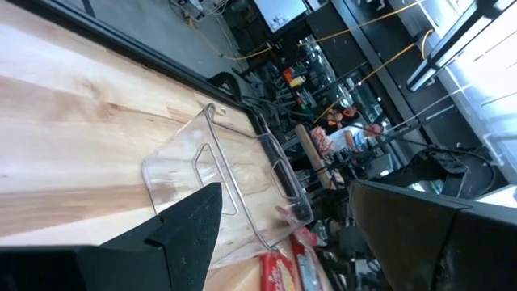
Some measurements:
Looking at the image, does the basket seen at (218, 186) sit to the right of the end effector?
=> No.
